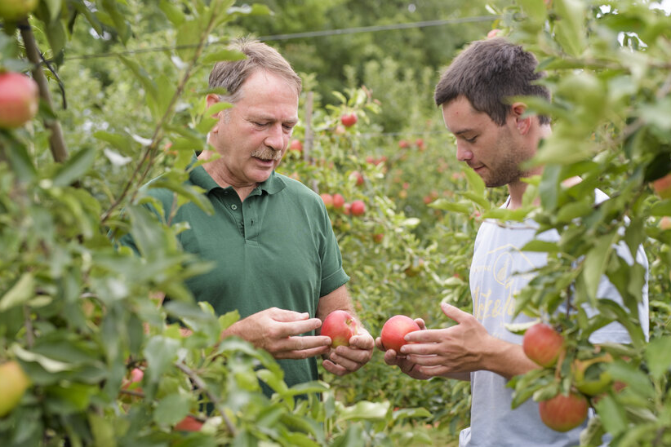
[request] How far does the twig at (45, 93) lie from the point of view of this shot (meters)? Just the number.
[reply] 1.23
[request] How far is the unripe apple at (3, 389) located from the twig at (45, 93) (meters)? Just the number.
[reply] 0.38
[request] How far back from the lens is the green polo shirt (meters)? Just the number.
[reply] 1.96
